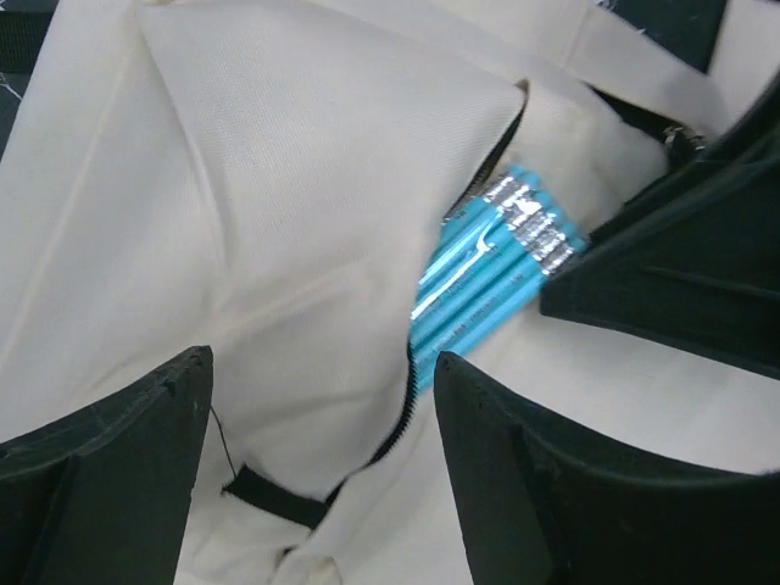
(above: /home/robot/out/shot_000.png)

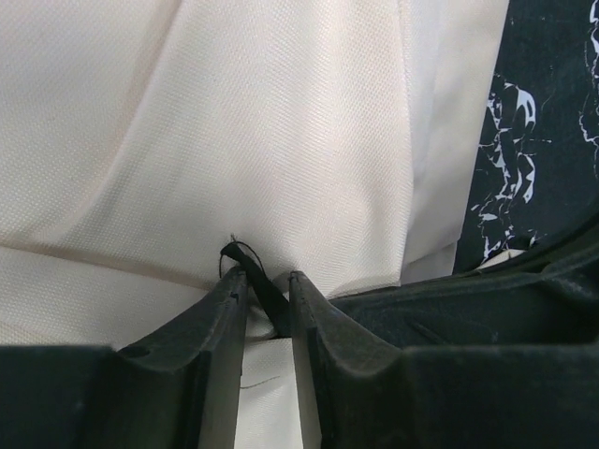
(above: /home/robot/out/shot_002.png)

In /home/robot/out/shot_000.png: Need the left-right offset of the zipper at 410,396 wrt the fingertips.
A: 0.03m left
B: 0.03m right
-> B
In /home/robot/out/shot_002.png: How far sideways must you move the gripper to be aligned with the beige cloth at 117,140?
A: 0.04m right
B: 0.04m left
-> B
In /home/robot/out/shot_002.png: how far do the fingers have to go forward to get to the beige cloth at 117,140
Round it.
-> 0.01m
